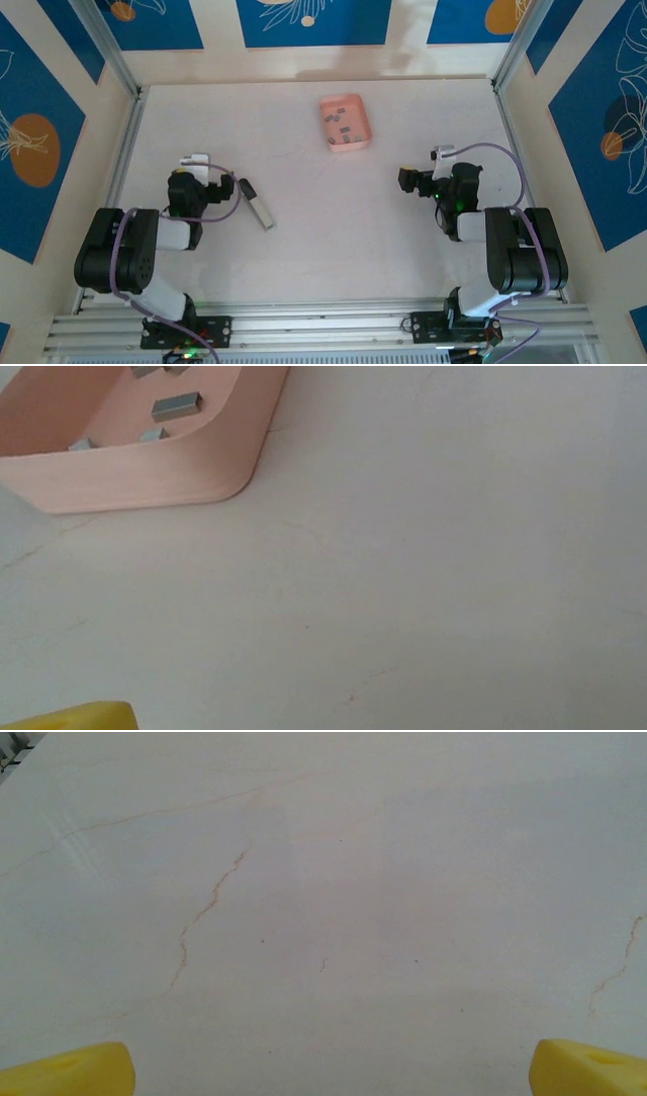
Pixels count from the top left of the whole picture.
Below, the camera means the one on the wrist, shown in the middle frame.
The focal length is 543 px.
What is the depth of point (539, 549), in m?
0.197
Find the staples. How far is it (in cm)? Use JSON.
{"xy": [177, 408], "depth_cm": 29.3}
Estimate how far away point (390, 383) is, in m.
0.280
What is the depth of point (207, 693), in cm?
18.6
